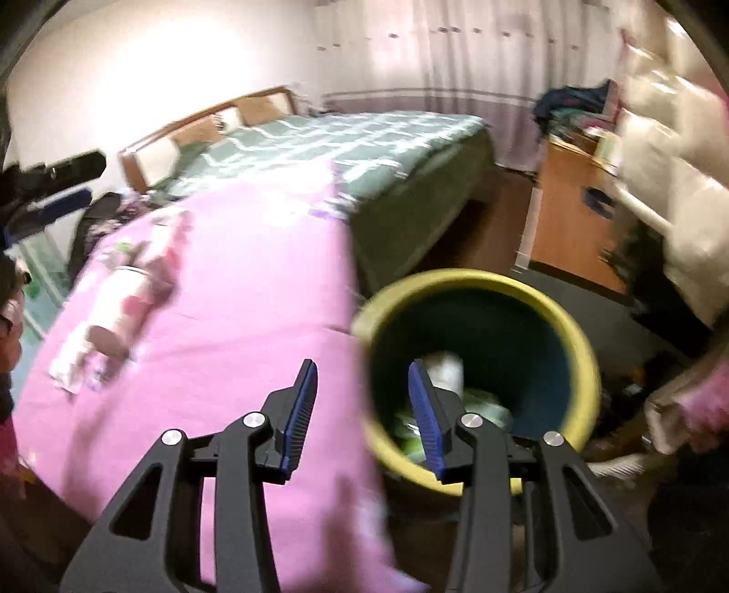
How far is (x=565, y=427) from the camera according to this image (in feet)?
0.550

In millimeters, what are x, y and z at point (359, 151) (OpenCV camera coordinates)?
(-10, -645, 1113)

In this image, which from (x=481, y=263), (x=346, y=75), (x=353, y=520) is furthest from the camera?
(x=346, y=75)

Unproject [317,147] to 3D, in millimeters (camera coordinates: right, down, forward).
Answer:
(-236, -816, 1349)

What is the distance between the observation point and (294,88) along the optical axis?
95.87 inches

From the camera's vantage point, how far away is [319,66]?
8.340 feet

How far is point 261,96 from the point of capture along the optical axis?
2.197 m

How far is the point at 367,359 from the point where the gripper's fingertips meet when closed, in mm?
124

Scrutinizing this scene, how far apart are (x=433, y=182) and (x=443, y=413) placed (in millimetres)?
1134

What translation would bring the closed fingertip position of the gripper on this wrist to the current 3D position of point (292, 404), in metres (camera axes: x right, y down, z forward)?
(-0.024, -0.002, -0.044)

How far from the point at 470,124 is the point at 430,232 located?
37.35 inches

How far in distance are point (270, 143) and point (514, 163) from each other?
86.24 inches

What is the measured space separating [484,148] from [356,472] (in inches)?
78.61

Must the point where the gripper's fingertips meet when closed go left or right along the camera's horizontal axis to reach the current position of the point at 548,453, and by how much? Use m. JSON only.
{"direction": "right", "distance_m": 0.051}

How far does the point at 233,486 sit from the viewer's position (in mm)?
49

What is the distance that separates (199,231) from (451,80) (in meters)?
2.841

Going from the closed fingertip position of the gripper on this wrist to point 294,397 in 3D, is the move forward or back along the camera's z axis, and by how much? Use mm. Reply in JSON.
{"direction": "back", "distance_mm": 40}

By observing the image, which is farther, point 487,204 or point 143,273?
point 487,204

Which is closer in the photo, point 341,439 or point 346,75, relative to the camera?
point 341,439

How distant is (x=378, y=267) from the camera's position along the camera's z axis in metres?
0.892

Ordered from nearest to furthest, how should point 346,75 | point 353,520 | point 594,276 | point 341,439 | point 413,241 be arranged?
point 353,520 < point 341,439 < point 594,276 < point 413,241 < point 346,75

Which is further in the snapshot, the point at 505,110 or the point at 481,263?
the point at 505,110

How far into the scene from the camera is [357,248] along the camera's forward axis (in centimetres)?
78.2

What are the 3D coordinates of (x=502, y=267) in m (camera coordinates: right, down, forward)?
(0.766, -0.171, 1.378)

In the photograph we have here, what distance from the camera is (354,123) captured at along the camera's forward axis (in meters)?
1.781

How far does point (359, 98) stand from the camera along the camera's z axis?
264.5 cm

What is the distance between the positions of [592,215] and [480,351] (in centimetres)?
65.3
